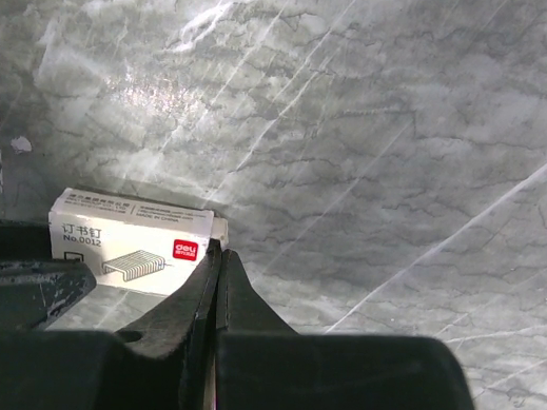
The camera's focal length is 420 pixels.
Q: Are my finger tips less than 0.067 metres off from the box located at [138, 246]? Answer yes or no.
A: Yes
